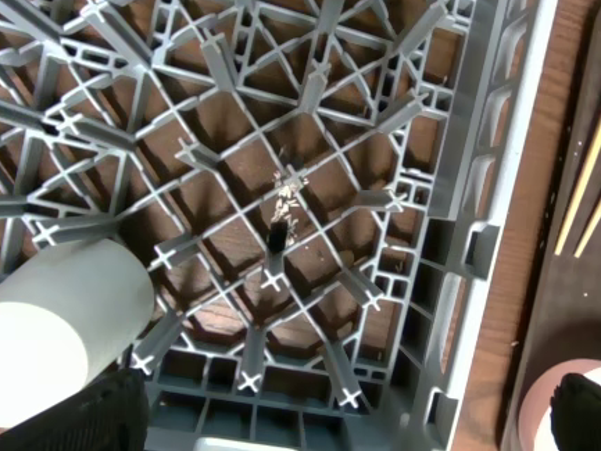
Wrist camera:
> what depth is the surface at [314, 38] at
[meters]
~0.302 m
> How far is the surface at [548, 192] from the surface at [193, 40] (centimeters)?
~27.5 cm
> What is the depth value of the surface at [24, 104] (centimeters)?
~29.6 cm
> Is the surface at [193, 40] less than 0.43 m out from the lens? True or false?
True
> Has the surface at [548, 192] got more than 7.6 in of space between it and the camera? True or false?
True
